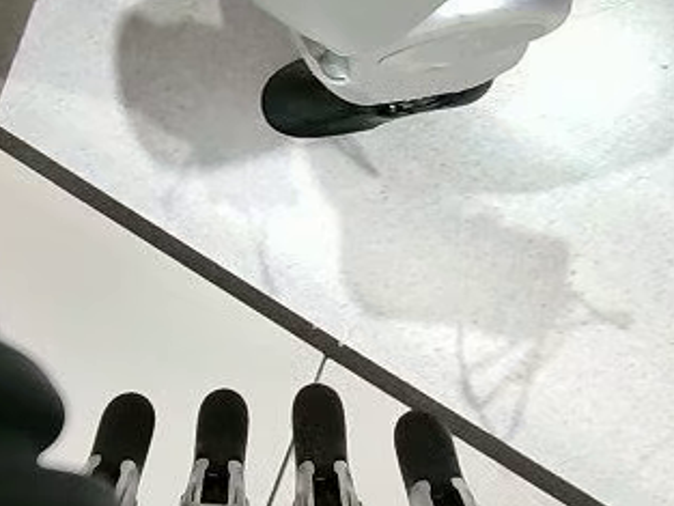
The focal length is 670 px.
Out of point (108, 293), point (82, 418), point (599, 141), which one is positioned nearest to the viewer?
point (82, 418)

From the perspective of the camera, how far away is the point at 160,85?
572 millimetres

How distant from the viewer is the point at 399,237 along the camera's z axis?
0.583 m

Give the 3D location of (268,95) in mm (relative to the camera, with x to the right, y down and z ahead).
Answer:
(-58, -129, 560)

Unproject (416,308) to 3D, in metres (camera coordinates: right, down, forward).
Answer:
(0.067, 0.050, 0.595)

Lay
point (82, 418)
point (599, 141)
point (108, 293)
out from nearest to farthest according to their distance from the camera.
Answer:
1. point (82, 418)
2. point (108, 293)
3. point (599, 141)

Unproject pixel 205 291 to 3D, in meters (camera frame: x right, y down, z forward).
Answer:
(-0.100, 0.030, 0.504)

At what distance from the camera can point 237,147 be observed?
57.5 centimetres

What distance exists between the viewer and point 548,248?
579 millimetres

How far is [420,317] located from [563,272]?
117 millimetres

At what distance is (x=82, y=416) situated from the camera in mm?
305

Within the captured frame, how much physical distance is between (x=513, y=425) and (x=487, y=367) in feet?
0.189

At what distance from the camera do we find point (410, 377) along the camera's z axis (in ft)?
1.991

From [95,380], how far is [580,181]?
405 millimetres

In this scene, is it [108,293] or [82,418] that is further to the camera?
[108,293]

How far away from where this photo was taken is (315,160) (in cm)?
57.4

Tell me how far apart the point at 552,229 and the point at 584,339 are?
0.097m

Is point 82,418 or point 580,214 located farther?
point 580,214

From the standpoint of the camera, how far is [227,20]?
0.559 m

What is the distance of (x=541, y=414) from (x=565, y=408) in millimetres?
19

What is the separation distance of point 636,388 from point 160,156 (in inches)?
17.52

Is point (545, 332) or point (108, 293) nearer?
point (108, 293)

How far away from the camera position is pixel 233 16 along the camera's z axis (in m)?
0.558
